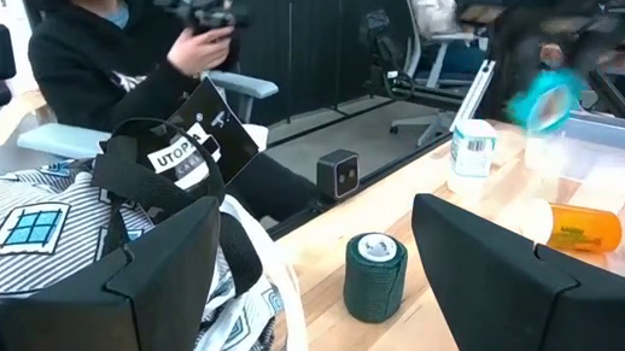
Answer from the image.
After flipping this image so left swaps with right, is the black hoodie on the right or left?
Right.

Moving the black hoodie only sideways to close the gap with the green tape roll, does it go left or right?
Right.

